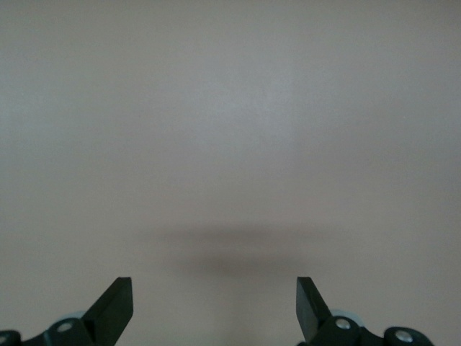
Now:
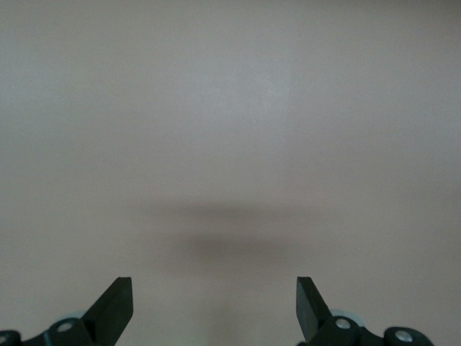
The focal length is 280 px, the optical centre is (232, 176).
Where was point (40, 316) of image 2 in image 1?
hidden
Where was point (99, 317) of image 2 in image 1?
on the gripper
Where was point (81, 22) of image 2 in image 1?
[86, 29]
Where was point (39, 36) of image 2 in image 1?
[47, 45]
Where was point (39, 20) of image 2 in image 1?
[46, 30]
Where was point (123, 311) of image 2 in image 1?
on the gripper
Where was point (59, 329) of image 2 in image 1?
on the gripper
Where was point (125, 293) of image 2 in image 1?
on the gripper
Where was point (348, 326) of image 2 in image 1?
on the gripper
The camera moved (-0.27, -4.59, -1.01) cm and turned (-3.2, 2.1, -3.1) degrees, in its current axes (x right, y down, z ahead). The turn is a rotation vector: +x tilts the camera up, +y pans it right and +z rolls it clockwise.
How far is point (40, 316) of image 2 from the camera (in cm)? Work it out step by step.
In image 1: hidden, so can't triangulate
Depth by eye ≈ 64.1 cm
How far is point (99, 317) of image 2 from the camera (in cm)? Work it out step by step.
In image 1: it moves with the camera, so can't triangulate
Depth by eye ≈ 11.4 cm
